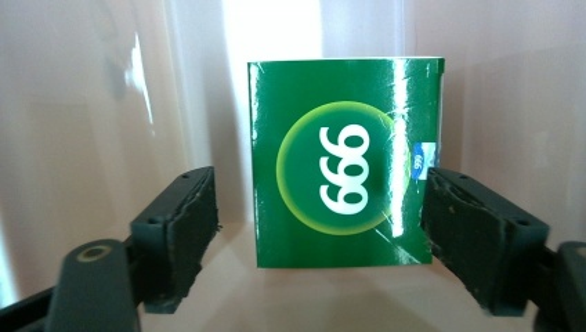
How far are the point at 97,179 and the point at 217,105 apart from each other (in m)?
0.095

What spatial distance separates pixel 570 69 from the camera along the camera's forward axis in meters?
0.191

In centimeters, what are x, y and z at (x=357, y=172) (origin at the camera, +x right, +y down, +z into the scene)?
(2.7, 0.3, 12.4)

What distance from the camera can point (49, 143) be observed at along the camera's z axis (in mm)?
193

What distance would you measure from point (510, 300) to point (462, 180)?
3.2 centimetres

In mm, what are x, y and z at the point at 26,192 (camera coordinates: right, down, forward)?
(-176, 18, 198)

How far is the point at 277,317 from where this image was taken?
0.724 feet

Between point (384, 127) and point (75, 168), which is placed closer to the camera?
point (384, 127)

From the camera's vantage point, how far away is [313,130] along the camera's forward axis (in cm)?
12.1

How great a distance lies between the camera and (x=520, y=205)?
0.207 metres

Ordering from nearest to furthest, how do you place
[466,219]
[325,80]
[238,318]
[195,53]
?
[466,219] < [325,80] < [195,53] < [238,318]

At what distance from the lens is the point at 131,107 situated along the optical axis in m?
0.190

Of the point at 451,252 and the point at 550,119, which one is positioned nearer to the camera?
the point at 451,252

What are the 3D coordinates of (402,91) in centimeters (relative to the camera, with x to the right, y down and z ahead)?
(4.3, -2.9, 11.8)

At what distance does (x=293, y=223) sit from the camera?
12.8cm

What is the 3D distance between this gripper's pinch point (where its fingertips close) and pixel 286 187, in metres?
0.018

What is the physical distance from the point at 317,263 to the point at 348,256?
0.014 meters

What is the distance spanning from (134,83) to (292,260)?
147mm

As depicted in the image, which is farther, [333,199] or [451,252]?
[333,199]

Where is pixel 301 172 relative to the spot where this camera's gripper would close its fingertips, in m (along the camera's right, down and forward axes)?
(-0.005, -0.004, 0.012)

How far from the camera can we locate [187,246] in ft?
0.242

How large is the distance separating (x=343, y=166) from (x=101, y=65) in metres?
0.165

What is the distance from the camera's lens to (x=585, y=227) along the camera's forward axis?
211mm

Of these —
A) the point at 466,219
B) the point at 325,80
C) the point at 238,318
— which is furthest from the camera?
the point at 238,318

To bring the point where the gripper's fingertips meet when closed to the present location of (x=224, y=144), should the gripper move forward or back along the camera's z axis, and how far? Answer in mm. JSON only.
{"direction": "forward", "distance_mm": 82}

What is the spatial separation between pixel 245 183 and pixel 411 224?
11.0 centimetres

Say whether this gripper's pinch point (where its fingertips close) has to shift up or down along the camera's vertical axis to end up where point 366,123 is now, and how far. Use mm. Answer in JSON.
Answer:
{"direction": "up", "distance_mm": 23}
